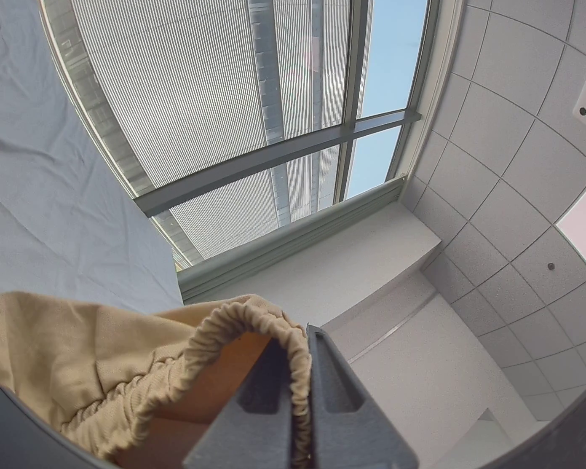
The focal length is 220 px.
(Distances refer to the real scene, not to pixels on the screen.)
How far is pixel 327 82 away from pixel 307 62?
0.231 meters

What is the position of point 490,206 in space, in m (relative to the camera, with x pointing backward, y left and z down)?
(-1.591, -1.860, -0.227)

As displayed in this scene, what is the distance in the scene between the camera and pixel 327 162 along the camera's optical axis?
1.780 m

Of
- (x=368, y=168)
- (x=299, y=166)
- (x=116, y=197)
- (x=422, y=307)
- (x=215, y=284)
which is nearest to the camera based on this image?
(x=116, y=197)

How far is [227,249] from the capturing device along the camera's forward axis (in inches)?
74.07

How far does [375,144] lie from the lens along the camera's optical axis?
6.407 feet

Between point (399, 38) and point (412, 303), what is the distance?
2.980 metres

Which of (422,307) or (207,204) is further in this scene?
(422,307)

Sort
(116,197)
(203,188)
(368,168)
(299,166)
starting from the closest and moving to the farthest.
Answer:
(116,197) < (203,188) < (299,166) < (368,168)

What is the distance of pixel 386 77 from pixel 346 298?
6.667 ft

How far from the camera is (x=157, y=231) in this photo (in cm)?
128.7

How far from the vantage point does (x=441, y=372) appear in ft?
7.060

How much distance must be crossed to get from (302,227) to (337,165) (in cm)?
65.4

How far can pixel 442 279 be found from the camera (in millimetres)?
2553

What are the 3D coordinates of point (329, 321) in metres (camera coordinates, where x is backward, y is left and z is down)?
(-1.917, -0.331, 0.795)

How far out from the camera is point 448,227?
2.164m

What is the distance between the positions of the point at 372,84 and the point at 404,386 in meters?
3.173

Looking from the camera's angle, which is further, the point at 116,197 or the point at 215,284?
the point at 215,284

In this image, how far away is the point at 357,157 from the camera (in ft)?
6.416

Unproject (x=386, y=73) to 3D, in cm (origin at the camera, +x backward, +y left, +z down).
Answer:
(-144.6, -79.0, -133.7)

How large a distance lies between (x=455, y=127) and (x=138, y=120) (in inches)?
96.41

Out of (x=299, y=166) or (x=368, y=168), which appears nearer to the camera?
(x=299, y=166)

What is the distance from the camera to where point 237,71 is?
0.969 metres
